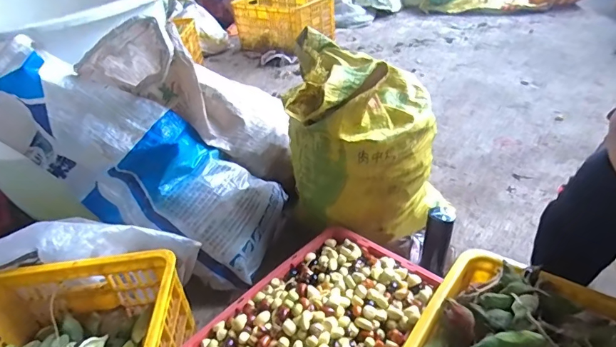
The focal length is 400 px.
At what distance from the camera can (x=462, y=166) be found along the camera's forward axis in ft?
4.913

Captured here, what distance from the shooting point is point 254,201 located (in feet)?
3.553

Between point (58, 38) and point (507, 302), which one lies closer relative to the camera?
point (507, 302)

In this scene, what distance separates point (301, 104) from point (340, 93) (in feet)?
0.269

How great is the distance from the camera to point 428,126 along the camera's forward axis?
1.000 m

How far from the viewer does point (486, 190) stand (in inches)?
54.21

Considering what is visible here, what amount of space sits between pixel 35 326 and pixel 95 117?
19.59 inches

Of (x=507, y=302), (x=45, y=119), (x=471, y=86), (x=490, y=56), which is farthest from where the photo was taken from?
(x=490, y=56)

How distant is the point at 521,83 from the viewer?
2038mm

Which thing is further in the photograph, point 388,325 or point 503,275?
point 388,325

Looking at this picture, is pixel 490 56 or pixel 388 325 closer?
pixel 388 325

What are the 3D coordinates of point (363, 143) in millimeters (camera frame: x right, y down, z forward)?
(129, -70, 913)

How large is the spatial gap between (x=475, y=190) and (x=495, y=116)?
0.588 metres

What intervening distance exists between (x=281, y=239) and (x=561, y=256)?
0.754 meters

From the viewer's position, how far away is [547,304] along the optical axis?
2.102ft

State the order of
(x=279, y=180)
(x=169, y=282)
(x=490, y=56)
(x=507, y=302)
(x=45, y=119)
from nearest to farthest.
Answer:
1. (x=507, y=302)
2. (x=169, y=282)
3. (x=45, y=119)
4. (x=279, y=180)
5. (x=490, y=56)

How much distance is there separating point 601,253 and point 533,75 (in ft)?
5.542

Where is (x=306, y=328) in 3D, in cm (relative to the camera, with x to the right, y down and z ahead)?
(-0.2, 29.1, 74.8)

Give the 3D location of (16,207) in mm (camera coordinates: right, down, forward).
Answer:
(-999, 116, 1362)

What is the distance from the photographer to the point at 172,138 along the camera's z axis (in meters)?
1.004

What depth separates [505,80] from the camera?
2.100m

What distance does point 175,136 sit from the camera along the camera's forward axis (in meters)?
1.022

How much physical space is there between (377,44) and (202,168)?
2092mm
